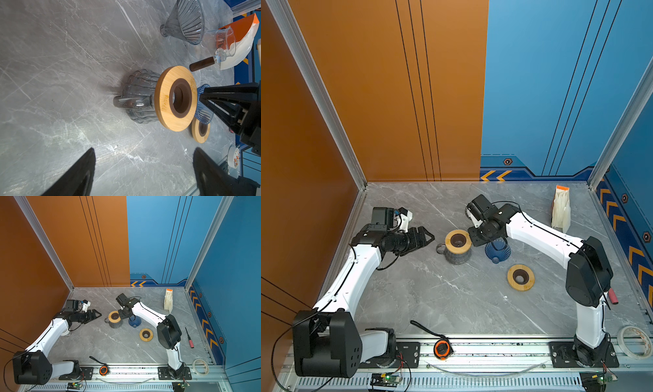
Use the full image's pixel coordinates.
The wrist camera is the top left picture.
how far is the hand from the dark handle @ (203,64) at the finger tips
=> 12.1 in
